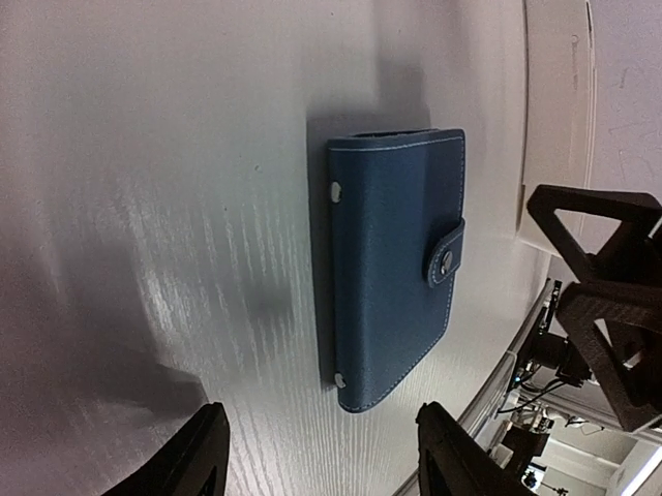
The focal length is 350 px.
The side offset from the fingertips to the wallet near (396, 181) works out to 2.4 cm to the right.
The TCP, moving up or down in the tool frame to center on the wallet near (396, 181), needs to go 5.8 cm up.
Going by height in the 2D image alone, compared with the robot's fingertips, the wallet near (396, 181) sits higher.
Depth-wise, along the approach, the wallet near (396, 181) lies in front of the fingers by 4.4 cm.
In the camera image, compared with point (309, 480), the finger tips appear higher.
